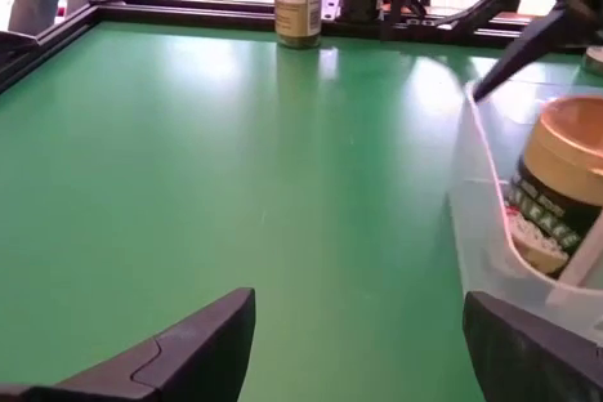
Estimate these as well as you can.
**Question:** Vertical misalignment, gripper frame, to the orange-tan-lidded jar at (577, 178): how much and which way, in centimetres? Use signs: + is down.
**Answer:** -1.4

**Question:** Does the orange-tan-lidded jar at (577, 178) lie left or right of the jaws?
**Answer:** right

